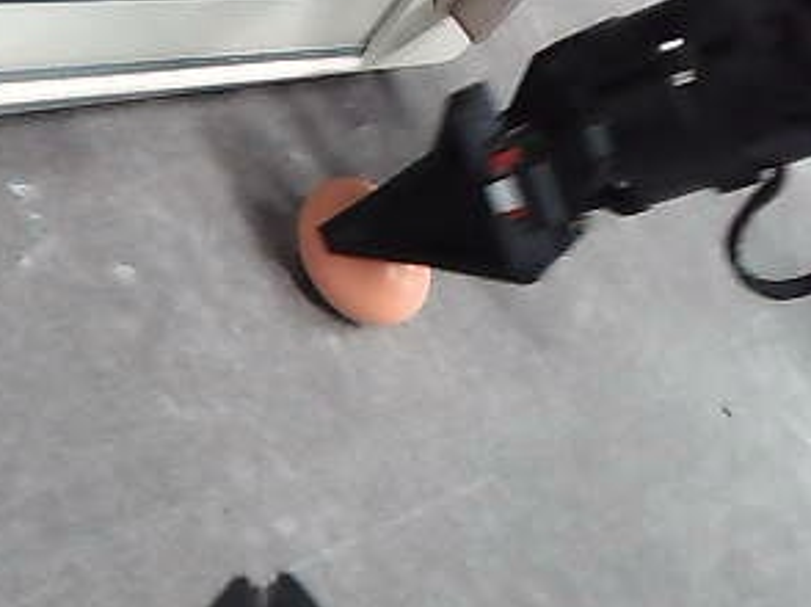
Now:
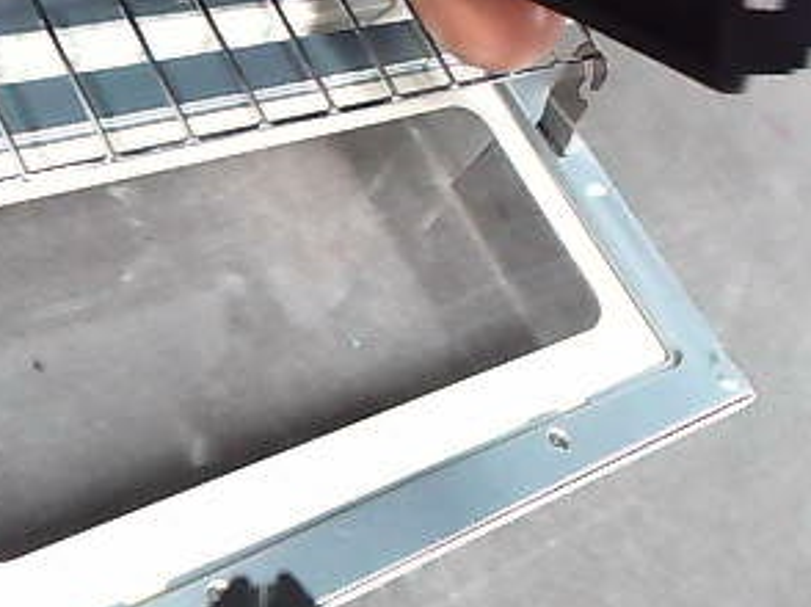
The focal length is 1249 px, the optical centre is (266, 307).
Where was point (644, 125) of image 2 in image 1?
hidden
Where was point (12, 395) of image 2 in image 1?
out of view
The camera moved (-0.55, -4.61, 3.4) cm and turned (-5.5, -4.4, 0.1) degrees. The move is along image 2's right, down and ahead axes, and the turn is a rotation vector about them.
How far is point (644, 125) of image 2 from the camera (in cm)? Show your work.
In image 1: hidden, so can't triangulate
Depth by eye: about 52.8 cm
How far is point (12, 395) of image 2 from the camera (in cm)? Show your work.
In image 1: out of view, so can't triangulate
Depth by eye: about 34.6 cm
